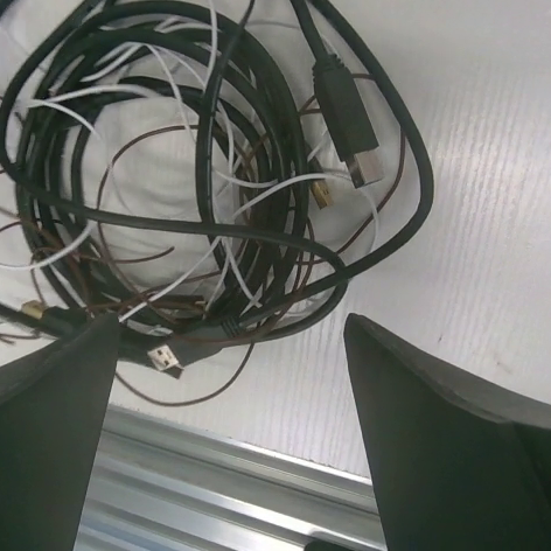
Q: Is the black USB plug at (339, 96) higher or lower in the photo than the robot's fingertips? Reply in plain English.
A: The black USB plug at (339, 96) is higher in the photo.
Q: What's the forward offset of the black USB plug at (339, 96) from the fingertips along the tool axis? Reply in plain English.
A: Approx. 84 mm.
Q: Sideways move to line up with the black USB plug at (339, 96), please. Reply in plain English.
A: 43 mm right, more or less.
